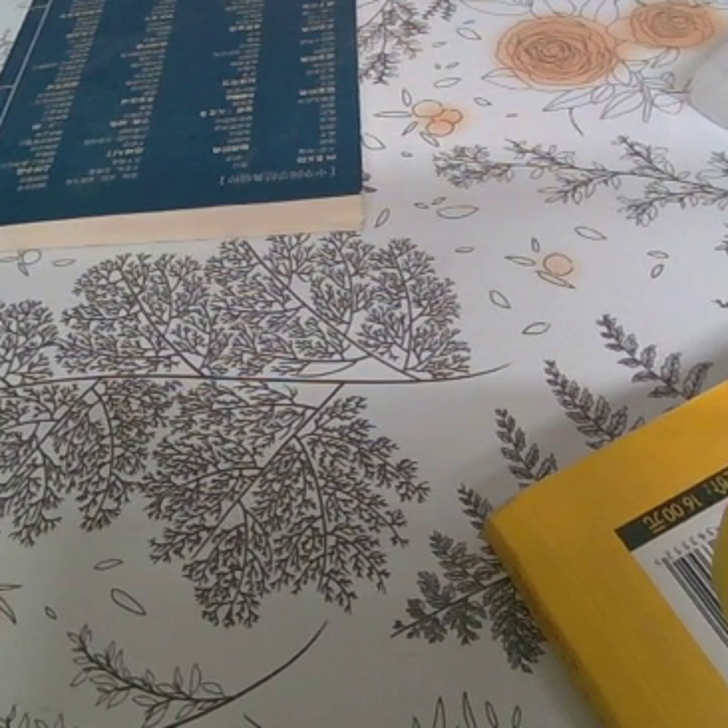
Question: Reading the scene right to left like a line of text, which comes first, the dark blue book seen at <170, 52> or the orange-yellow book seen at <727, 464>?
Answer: The orange-yellow book.

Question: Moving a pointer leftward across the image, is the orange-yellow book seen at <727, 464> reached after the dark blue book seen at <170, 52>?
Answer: No.

